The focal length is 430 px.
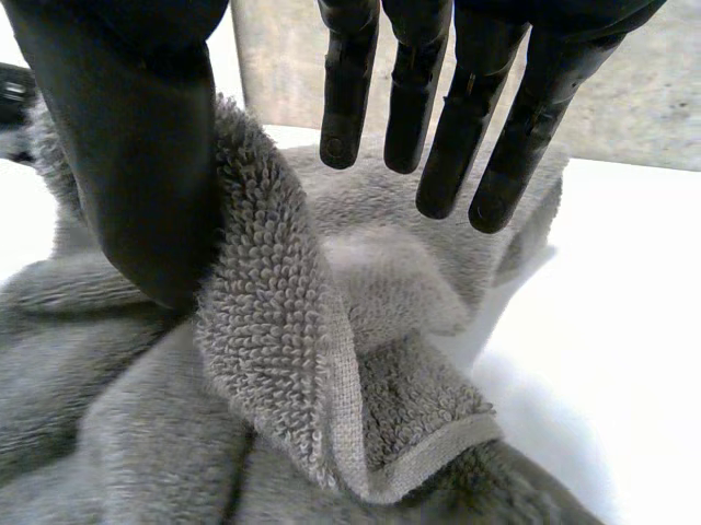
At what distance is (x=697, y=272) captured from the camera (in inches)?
12.01

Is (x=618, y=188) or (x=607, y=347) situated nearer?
(x=607, y=347)

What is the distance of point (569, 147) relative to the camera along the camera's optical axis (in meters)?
0.61

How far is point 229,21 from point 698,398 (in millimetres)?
963

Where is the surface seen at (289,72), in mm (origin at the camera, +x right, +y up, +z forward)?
(-113, 372, 858)

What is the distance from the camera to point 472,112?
0.12m

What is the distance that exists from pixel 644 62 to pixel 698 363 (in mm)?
449

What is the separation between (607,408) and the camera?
21.6 cm

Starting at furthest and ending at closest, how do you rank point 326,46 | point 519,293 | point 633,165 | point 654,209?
point 326,46, point 633,165, point 654,209, point 519,293

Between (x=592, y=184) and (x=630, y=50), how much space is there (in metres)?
0.18

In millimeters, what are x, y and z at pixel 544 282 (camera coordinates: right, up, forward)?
(139, -17, 301)

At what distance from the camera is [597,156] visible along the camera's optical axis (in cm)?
59.1

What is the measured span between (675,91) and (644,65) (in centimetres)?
4.8

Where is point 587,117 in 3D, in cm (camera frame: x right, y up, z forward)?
(32.7, 19.2, 58.1)

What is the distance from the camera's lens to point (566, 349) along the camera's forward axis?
248 millimetres

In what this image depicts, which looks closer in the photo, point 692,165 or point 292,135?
point 692,165

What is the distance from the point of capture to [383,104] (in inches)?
29.83

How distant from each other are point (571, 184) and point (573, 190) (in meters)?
0.03

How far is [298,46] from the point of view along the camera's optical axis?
2.689 ft

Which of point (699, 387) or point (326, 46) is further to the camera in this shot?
point (326, 46)

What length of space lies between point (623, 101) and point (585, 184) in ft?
0.48

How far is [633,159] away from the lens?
0.57m

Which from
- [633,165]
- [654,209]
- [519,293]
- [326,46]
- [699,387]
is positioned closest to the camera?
[699,387]
